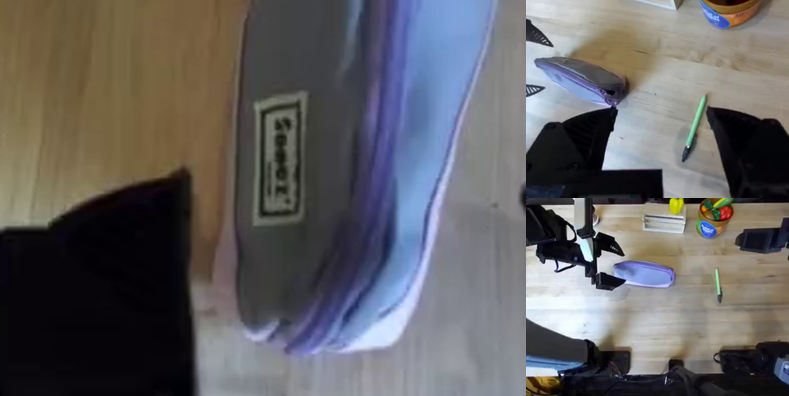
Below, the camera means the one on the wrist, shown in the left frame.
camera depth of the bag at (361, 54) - 19 centimeters
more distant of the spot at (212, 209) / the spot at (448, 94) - The spot at (212, 209)
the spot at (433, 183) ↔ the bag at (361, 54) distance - 4 centimeters
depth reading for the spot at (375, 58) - 19 centimeters
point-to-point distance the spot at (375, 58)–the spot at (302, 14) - 4 centimeters
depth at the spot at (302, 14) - 22 centimeters
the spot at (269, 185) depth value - 22 centimeters
